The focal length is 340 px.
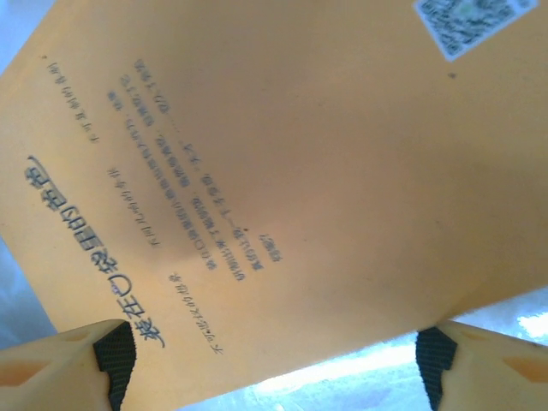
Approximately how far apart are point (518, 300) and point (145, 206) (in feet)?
0.386

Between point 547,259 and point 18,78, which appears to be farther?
point 18,78

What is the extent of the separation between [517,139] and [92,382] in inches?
4.30

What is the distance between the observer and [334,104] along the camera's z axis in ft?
0.281

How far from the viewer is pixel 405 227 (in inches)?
3.40

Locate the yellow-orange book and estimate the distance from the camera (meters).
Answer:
(325,154), 0.089 meters

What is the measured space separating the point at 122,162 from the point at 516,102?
11.0cm

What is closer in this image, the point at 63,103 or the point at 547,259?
the point at 547,259

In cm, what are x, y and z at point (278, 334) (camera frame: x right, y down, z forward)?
(0.1, 3.9, 10.6)

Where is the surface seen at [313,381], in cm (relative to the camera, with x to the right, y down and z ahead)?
(1.5, 6.5, 12.7)

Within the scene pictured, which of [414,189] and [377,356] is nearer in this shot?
[414,189]

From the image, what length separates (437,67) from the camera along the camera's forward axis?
0.077 metres

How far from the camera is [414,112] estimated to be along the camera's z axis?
8.0cm

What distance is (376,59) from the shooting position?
0.080 metres

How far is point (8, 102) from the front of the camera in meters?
0.121

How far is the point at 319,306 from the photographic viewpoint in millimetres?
99

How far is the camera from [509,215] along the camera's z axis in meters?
0.078
